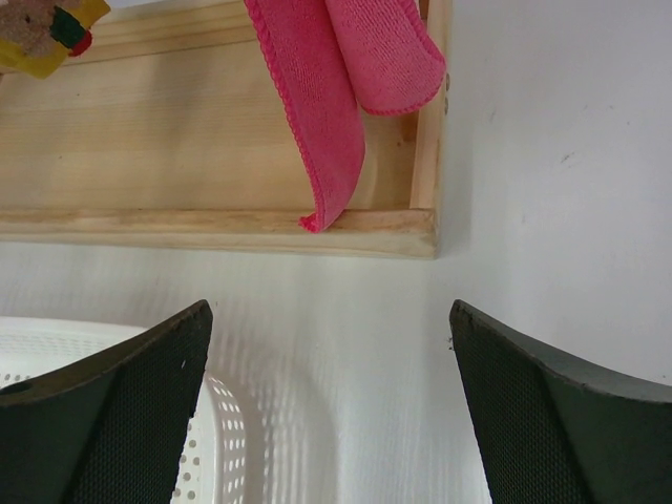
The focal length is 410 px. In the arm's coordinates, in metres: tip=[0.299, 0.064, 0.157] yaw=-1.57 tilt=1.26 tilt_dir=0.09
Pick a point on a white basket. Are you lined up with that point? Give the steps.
White basket: at (36, 347)
Going straight down, the gripper lands at: (389, 359)
Gap right in the image ≈ -0.268 m
Gap up in the image ≈ 0.016 m
Image right, in the arm's axes = (cos(yaw), sin(yaw)) = (cos(-1.57), sin(-1.57)) = (0.001, -1.000)
Image up, in the arm's axes = (-sin(yaw), cos(yaw)) = (1.000, 0.001)
Move = gap right × image right + gap up × image up = -0.268 × (0.001, -1.000) + 0.016 × (1.000, 0.001) = (0.016, 0.268) m
New position = tip + move = (0.299, 0.064) + (0.016, 0.268) = (0.315, 0.332) m
Distance to move = √(0.016² + 0.268²) = 0.268 m
Lined up (within 0.02 m)? 0.268 ≥ 0.02, so no
